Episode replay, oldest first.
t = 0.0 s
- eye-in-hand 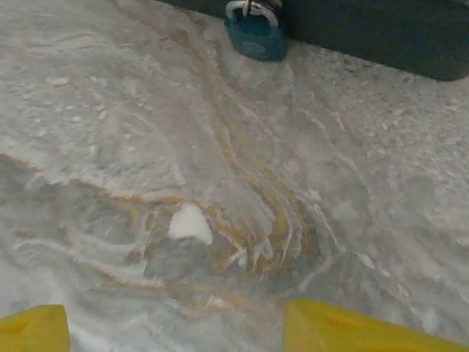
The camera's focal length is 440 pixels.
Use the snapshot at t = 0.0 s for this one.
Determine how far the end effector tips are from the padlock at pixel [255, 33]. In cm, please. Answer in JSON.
{"estimate_cm": 12.4}
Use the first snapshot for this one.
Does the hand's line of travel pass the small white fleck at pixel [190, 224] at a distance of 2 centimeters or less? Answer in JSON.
{"estimate": false}
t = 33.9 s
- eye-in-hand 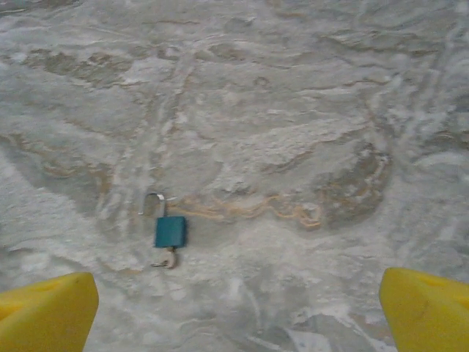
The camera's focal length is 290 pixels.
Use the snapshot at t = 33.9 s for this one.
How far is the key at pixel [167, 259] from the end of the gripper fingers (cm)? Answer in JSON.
{"estimate_cm": 15.6}
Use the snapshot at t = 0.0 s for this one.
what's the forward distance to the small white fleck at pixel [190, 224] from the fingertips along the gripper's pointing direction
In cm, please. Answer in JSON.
{"estimate_cm": 10.3}
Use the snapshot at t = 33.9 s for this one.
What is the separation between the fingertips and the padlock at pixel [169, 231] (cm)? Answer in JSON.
{"estimate_cm": 15.3}
